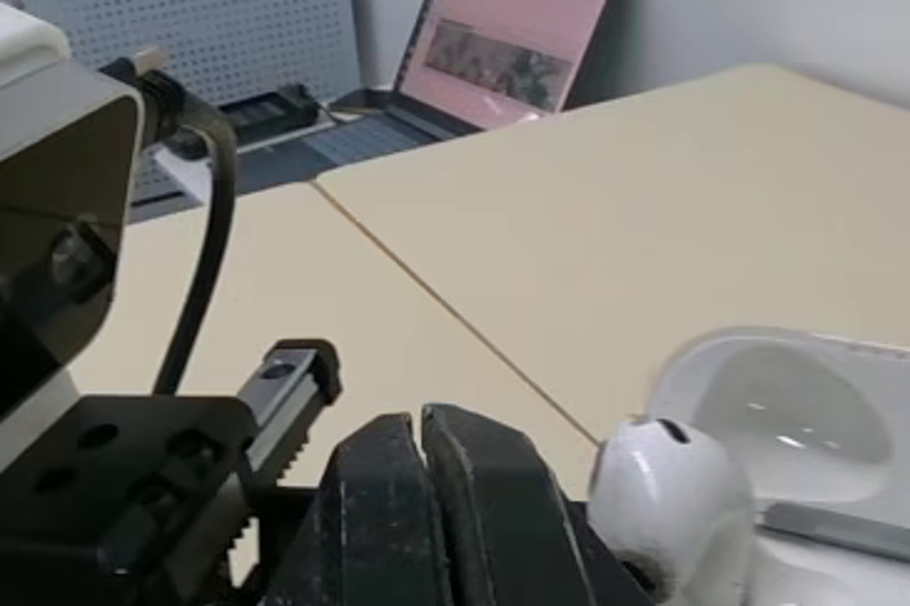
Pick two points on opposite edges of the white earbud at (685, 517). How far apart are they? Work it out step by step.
Physical size ≈ 1.7 cm
Edges: (592, 483), (753, 543)
Apparent size = √((753 − 592)² + (543 − 483)²) = 172 px
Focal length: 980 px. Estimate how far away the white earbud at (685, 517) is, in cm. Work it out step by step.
Depth = focal length × physical size / apparent size = 980 × 1.7 / 172 = 9.7 cm
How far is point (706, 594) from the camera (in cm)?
9.5
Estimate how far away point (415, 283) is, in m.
0.537
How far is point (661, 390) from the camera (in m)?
0.109
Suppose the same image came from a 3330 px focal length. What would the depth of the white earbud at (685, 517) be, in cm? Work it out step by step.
Depth = focal length × physical size / apparent size = 3330 × 1.7 / 172 = 32.9 cm
